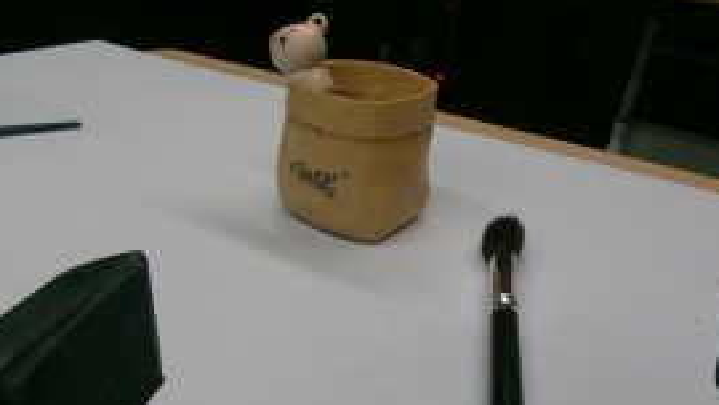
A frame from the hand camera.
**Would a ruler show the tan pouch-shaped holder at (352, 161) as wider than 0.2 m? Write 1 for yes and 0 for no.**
0

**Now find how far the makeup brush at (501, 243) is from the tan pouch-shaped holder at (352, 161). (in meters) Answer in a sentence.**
The distance of the tan pouch-shaped holder at (352, 161) from the makeup brush at (501, 243) is about 0.083 m.

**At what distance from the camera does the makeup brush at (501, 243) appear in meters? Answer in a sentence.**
From where the picture was taken, the makeup brush at (501, 243) is about 0.285 m away.

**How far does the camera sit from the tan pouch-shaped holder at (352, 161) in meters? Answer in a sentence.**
The distance between the lens and the tan pouch-shaped holder at (352, 161) is 0.282 m.

